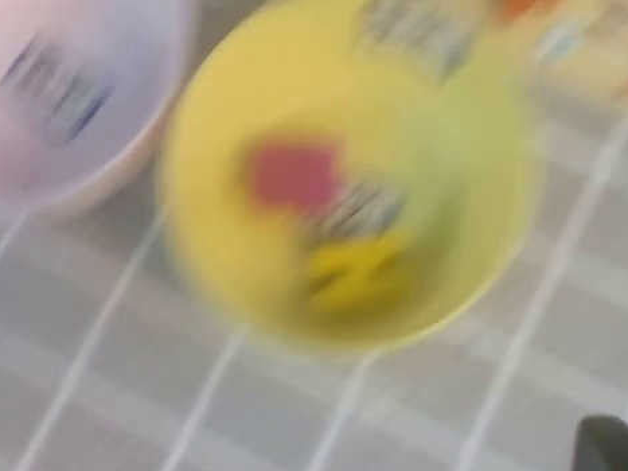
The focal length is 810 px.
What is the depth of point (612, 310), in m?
0.309
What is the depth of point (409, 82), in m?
0.299
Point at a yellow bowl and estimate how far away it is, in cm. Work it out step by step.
Pixel: (305, 70)
Edges: (177, 112), (522, 236)
Apparent size = sqrt((522 - 177)**2 + (236 - 112)**2) = 367 px
Real size ~ 12.4 cm
Depth = focal length * real size / apparent size = 810 * 12.4 / 367 = 27.4 cm
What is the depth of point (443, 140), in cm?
30.1
